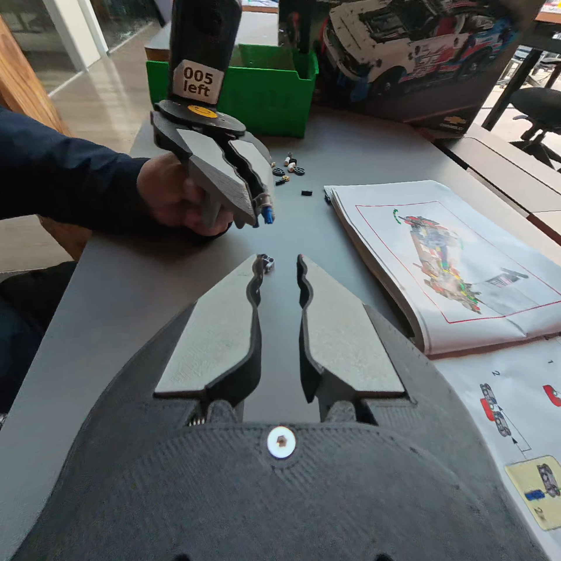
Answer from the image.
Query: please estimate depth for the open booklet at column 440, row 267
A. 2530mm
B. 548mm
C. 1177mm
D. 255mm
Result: D
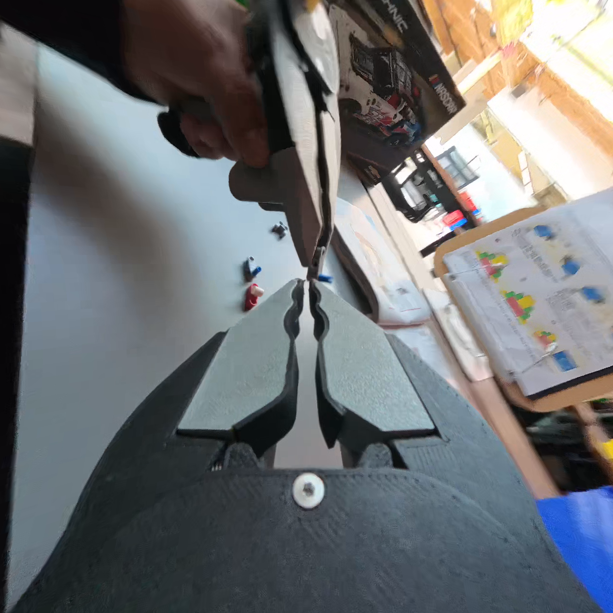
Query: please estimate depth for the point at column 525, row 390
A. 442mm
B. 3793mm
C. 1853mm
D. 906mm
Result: A
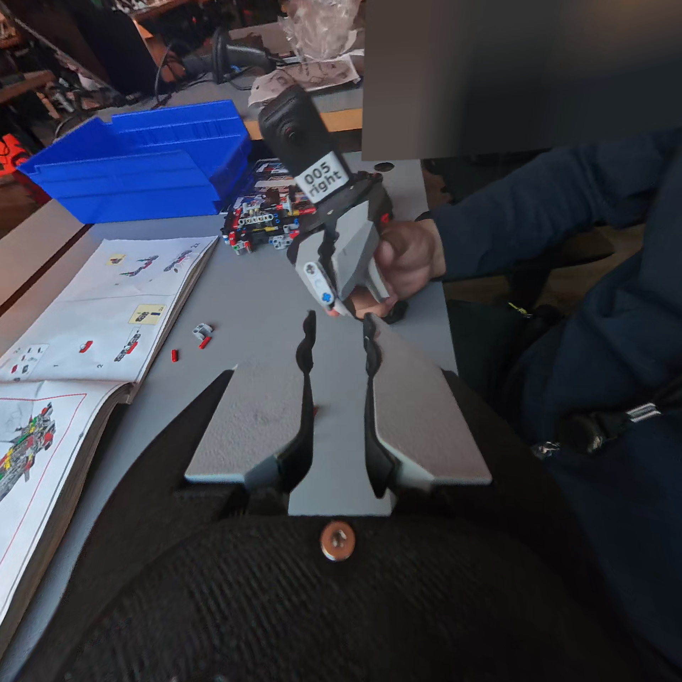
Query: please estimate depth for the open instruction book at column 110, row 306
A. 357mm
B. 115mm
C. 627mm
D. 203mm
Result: A
